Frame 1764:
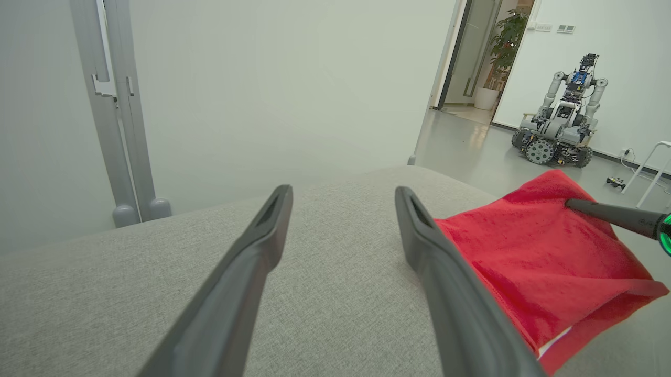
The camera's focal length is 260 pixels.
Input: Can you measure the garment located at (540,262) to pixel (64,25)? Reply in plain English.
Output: The distance of the garment located at (540,262) from pixel (64,25) is about 73.7 centimeters.
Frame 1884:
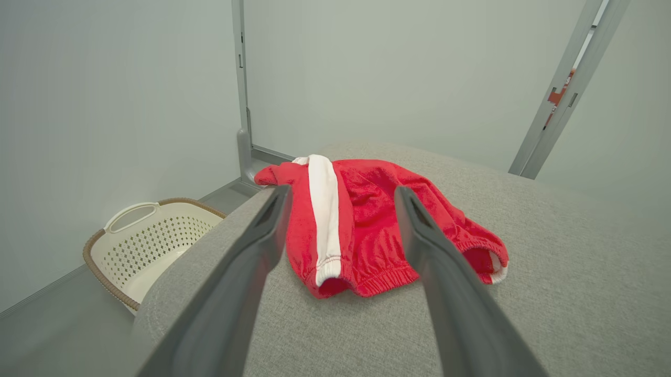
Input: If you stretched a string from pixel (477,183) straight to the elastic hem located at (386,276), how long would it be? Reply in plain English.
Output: Going straight from pixel (477,183) to the elastic hem located at (386,276) covers 26.8 centimeters.
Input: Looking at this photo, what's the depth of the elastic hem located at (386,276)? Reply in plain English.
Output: From the look of it, the elastic hem located at (386,276) is 22.8 centimeters from the camera.
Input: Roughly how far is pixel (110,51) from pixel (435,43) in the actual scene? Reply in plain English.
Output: The real-world distance between pixel (110,51) and pixel (435,43) is approximately 73.4 centimeters.
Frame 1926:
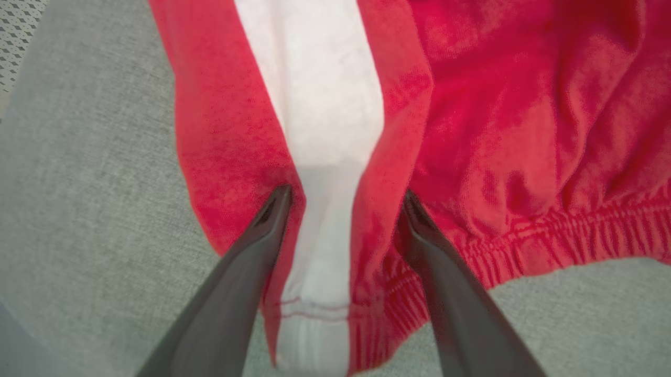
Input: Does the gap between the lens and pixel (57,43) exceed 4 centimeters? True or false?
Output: true
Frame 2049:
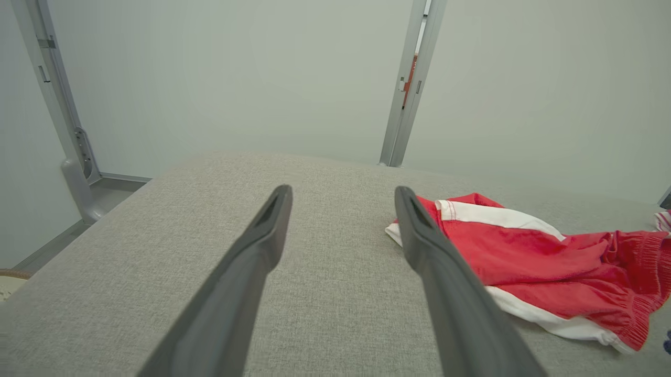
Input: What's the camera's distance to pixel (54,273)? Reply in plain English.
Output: From the look of it, pixel (54,273) is 23.4 centimeters from the camera.
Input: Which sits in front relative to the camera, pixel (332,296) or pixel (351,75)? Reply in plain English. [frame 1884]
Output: The nearer to the camera, of pixel (332,296) and pixel (351,75), is pixel (332,296).
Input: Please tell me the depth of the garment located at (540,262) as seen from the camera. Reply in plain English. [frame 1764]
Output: The camera sees the garment located at (540,262) at a depth of 26.8 centimeters.
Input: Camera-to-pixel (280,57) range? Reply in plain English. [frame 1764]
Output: Pixel (280,57) is at a depth of 60.8 centimeters.
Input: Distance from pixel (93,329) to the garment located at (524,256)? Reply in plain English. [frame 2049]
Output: Between the garment located at (524,256) and pixel (93,329), the distance is 39.6 centimeters.
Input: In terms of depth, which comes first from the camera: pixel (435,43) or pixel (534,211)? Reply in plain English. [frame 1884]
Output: Comparing how far pixel (435,43) and pixel (534,211) are from the camera, the nearer is pixel (534,211).
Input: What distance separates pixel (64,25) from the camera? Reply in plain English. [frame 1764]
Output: Relative to the camera, pixel (64,25) sits at a depth of 37.6 centimeters.
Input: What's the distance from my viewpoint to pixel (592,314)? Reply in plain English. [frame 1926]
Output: Pixel (592,314) is at a depth of 9.7 centimeters.
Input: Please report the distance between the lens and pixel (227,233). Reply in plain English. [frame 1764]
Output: The depth of pixel (227,233) is 30.5 centimeters.
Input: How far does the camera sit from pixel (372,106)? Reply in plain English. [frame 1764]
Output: The scene depth at pixel (372,106) is 85.8 centimeters.
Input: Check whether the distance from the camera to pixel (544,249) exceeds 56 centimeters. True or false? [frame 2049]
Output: false
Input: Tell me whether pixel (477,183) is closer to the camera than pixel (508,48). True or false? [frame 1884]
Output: true
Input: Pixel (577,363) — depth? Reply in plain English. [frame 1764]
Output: The range from the camera to pixel (577,363) is 22.0 centimeters.
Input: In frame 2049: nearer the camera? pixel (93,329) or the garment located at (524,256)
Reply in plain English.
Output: Between pixel (93,329) and the garment located at (524,256), the one closer to the camera is pixel (93,329).
